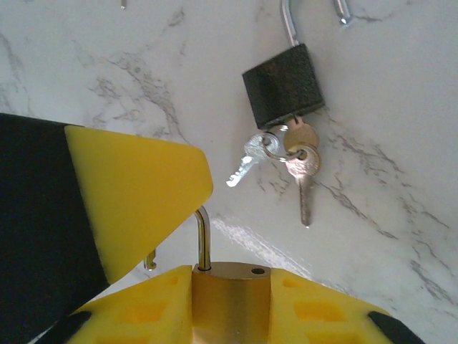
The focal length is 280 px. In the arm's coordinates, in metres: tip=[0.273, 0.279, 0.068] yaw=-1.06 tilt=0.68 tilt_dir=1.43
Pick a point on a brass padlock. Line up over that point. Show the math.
Brass padlock: pixel (230, 301)
Where the gripper would land: (230, 283)
Gap right in the image ≈ 0.006 m
Gap up in the image ≈ 0.000 m
Image right, in the arm's axes = (cos(yaw), sin(yaw)) = (cos(-1.06), sin(-1.06)) = (0.489, -0.872)
Image up, in the arm's axes = (-sin(yaw), cos(yaw)) = (0.872, 0.489)
Move = gap right · image right + gap up · image up = 0.006 · (0.489, -0.872) + 0.000 · (0.872, 0.489) = (0.003, -0.005) m
New position = tip + move = (0.273, 0.279) + (0.003, -0.005) = (0.276, 0.274) m
Distance to move = √(0.003² + (-0.005)²) = 0.006 m
Lined up already (within 0.02 m)? 0.006 < 0.02, so yes
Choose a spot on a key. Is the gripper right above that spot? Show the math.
Key: pixel (305, 188)
Where the gripper would land: (230, 283)
Gap right in the image ≈ 0.008 m
Gap up in the image ≈ 0.029 m
Image right, in the arm's axes = (cos(yaw), sin(yaw)) = (cos(-1.06), sin(-1.06)) = (0.489, -0.872)
Image up, in the arm's axes = (-sin(yaw), cos(yaw)) = (0.872, 0.489)
Move = gap right · image right + gap up · image up = 0.008 · (0.489, -0.872) + 0.029 · (0.872, 0.489) = (0.029, 0.007) m
New position = tip + move = (0.273, 0.279) + (0.029, 0.007) = (0.302, 0.286) m
Distance to move = √(0.029² + 0.007²) = 0.030 m
Lined up (within 0.02 m)? 0.030 ≥ 0.02, so no
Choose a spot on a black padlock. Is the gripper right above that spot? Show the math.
Black padlock: pixel (282, 86)
Where the gripper would land: (230, 283)
Gap right in the image ≈ 0.001 m
Gap up in the image ≈ 0.074 m
Image right, in the arm's axes = (cos(yaw), sin(yaw)) = (cos(-1.06), sin(-1.06)) = (0.489, -0.872)
Image up, in the arm's axes = (-sin(yaw), cos(yaw)) = (0.872, 0.489)
Move = gap right · image right + gap up · image up = 0.001 · (0.489, -0.872) + 0.074 · (0.872, 0.489) = (0.065, 0.035) m
New position = tip + move = (0.273, 0.279) + (0.065, 0.035) = (0.338, 0.314) m
Distance to move = √(0.065² + 0.035²) = 0.074 m
Lined up (within 0.02 m)? 0.074 ≥ 0.02, so no
